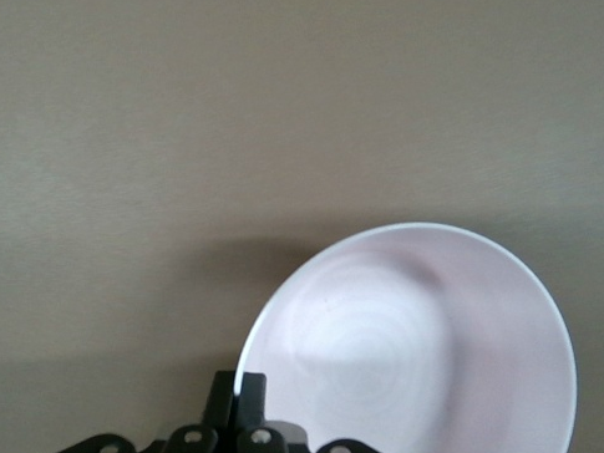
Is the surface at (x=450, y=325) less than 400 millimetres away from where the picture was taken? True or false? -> true
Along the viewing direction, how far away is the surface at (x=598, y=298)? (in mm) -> 240
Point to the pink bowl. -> (x=427, y=371)
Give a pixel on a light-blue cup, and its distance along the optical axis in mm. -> light-blue cup not visible
